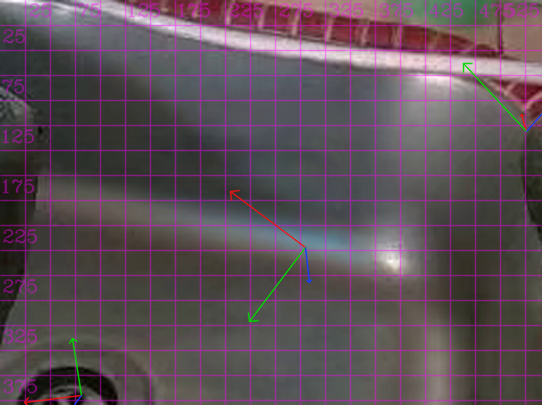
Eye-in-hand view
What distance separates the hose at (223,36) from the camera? Maybe 44.9 cm.
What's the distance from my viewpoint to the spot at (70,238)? I'd say 52.3 cm.
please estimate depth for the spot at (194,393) Around 45.4 cm.
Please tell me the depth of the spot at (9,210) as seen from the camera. About 8.7 cm.
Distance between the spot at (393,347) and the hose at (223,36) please They're about 19.1 cm apart.
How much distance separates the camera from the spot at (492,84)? Roughly 42.6 cm from the viewpoint.
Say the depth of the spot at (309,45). Maybe 44.3 cm.
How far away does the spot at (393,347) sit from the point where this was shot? Maybe 47.4 cm.
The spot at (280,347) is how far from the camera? Depth: 47.5 cm.
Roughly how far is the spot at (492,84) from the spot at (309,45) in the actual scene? ~9.4 cm
